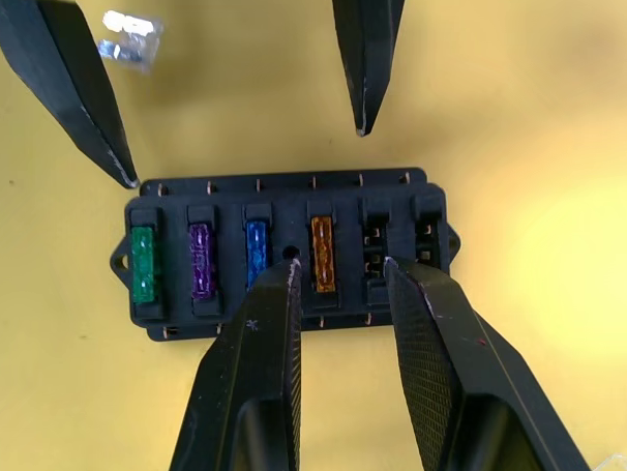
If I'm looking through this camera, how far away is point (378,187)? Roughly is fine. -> around 0.12 m
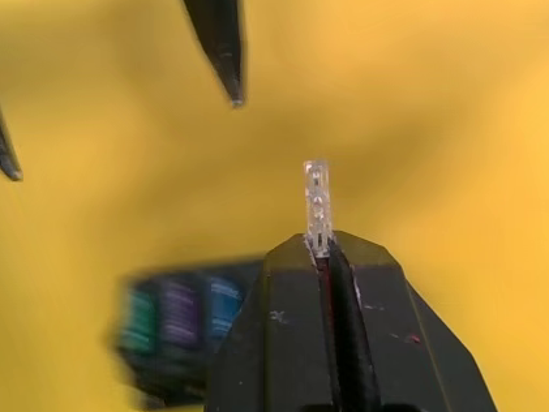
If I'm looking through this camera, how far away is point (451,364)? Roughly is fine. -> around 0.07 m
